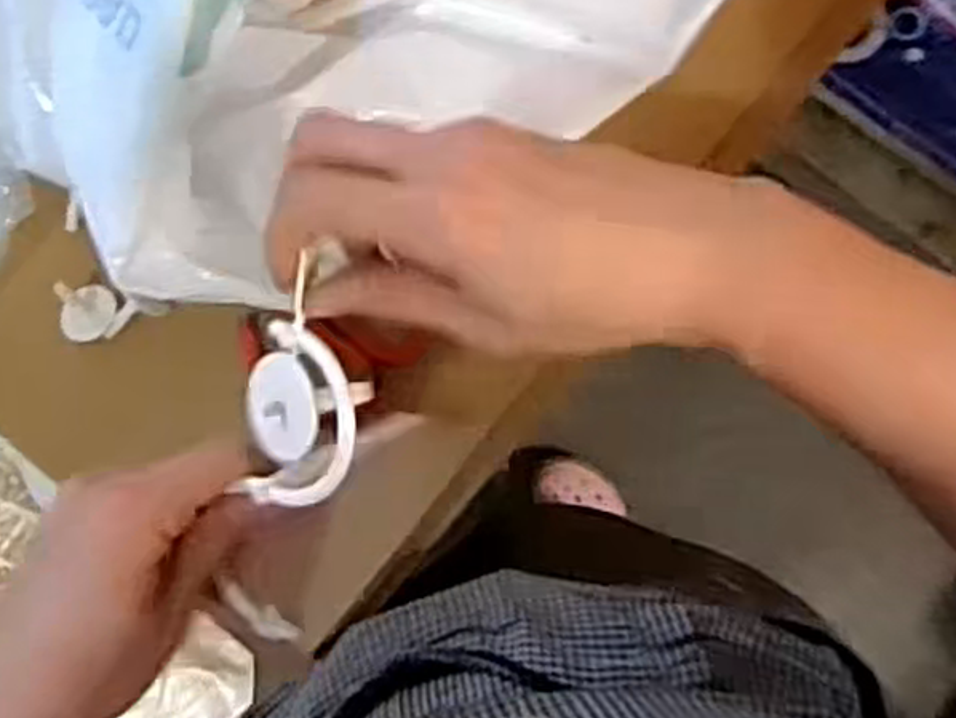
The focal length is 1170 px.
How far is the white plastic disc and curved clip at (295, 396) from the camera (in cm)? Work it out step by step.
Endpoints: (318, 258), (250, 501)
True size ≈ 8.2 cm
Size in the image = √((318 - 250)² + (501 - 258)²) = 252 px
Depth = focal length · true size / size in the image = 1170 · 8.2 / 252 = 38.1 cm
